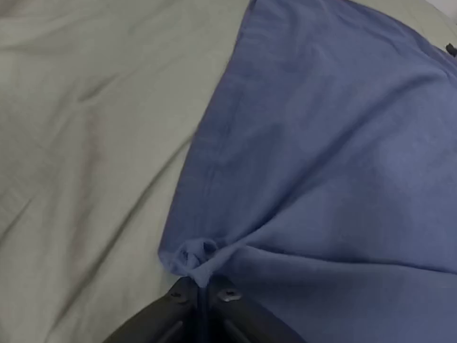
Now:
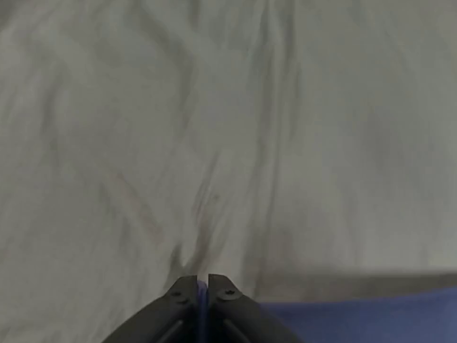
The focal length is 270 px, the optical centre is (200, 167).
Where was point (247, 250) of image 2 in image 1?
[287, 13]
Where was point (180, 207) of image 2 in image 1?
out of view
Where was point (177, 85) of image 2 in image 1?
out of view
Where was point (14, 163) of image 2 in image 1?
out of view
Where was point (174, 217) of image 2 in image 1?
out of view
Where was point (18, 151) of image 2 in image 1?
out of view
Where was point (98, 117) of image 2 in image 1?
out of view
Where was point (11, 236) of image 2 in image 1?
out of view
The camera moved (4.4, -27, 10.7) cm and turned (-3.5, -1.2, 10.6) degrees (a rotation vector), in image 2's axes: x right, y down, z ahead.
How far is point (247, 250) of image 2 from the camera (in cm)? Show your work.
In image 1: (287, 13)
Lens distortion: too large to triangulate
Estimated depth ≈ 15.9 cm
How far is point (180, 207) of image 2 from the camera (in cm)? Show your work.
In image 1: out of view, so can't triangulate
Estimated depth ≈ 17.0 cm
